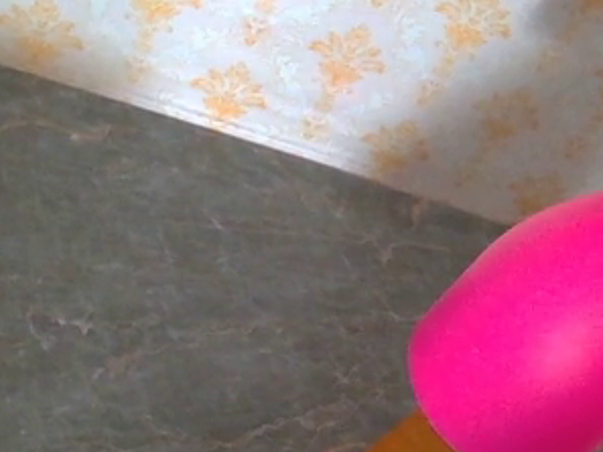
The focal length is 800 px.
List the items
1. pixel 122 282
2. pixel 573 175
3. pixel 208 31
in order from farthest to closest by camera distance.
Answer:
pixel 573 175 → pixel 208 31 → pixel 122 282

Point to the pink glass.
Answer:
[575, 317]

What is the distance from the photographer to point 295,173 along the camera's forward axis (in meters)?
0.648

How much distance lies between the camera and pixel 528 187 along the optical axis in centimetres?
70.2

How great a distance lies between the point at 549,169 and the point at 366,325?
9.53 inches

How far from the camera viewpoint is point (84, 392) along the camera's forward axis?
1.439ft

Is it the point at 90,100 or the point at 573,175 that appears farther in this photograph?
the point at 573,175

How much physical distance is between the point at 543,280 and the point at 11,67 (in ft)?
1.556

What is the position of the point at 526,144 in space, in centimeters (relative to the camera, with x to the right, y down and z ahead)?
(18.9, -6.7, 66.9)

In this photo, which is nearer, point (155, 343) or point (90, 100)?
point (155, 343)

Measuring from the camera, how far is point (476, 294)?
10.56 inches

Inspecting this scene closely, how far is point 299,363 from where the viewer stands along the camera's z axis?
0.513 metres

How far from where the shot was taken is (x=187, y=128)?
2.079ft

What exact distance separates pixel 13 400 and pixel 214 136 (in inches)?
11.28

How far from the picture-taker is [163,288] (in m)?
0.512

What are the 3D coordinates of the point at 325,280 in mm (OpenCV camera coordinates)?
(18, 40, 577)

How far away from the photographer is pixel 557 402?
25.1 centimetres

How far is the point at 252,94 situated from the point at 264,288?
0.165 meters
